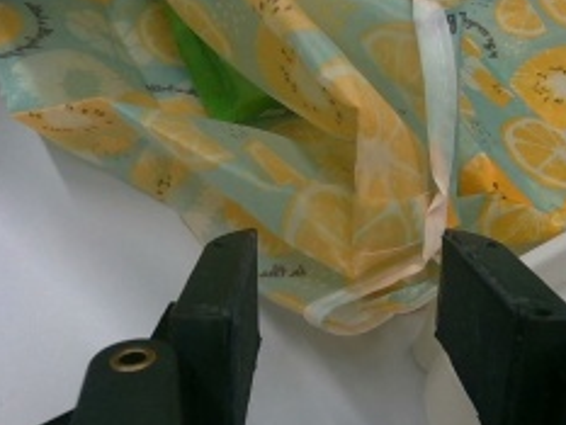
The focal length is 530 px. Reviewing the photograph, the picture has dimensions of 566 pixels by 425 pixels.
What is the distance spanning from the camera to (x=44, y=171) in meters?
0.21

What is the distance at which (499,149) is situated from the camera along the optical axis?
0.20 meters

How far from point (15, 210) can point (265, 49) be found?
0.11 m

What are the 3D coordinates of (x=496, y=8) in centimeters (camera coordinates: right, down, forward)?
(11.0, -10.5, 27.2)

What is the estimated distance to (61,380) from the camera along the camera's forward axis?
155 mm

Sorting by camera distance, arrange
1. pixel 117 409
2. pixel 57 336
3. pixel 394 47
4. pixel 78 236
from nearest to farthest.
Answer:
pixel 117 409 → pixel 394 47 → pixel 57 336 → pixel 78 236

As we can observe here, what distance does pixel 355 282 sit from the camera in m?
0.13

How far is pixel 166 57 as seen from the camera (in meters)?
0.23

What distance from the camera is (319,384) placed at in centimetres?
16.1

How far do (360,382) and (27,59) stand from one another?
172 mm

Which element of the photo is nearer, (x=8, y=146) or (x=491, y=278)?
(x=491, y=278)

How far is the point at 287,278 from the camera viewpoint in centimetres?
13.6

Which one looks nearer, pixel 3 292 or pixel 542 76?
pixel 3 292

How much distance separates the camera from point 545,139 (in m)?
0.21

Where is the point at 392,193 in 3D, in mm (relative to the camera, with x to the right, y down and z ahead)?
(27, -5, 130)

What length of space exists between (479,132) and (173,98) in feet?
0.40

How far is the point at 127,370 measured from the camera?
6.7 centimetres

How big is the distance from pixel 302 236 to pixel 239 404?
0.07 m

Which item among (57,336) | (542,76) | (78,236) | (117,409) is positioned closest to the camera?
(117,409)

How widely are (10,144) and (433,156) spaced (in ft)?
0.56

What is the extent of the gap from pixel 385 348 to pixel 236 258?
0.326 feet

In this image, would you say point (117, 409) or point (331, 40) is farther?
point (331, 40)

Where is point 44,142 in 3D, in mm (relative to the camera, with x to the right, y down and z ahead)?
(-97, -29, 221)
